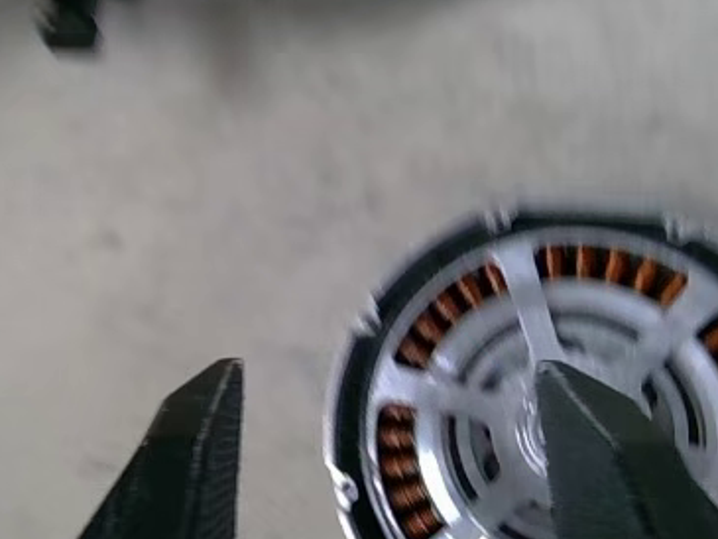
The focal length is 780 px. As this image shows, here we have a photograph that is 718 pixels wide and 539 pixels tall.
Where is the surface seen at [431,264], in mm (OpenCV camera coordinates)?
(14, -1, 153)

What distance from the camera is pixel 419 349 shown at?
0.15 m

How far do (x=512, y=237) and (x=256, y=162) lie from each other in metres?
0.07

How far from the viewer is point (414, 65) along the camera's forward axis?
19.4 cm

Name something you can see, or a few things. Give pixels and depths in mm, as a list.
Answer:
- spoked rotor (508, 374): 143 mm
- motor housing (477, 406): 143 mm

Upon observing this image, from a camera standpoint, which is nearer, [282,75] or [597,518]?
[597,518]

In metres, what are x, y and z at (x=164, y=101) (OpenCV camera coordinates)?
(-0.053, -0.046, 0.207)

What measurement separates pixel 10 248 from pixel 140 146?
4.5cm

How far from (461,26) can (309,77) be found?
0.130ft

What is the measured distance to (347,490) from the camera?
14.2 centimetres

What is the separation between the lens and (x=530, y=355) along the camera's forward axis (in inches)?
5.66

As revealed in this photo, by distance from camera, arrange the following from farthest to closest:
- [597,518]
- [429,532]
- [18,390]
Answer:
[18,390], [429,532], [597,518]

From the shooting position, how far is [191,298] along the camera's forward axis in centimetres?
18.8

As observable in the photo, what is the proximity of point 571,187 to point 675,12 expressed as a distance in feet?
0.17

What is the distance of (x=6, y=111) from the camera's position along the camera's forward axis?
0.721ft

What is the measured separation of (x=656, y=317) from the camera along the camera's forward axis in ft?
0.46

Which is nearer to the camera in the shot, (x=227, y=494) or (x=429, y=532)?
(x=227, y=494)

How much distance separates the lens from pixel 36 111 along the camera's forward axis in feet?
0.71
